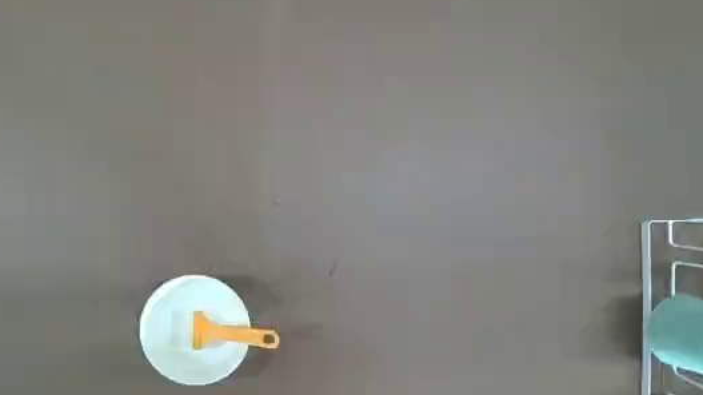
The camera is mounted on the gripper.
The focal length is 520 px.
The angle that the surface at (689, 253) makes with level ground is 2°.
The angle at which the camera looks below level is 87°.
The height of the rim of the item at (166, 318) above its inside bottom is 0.040 metres.
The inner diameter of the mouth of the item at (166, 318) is 0.108 metres.
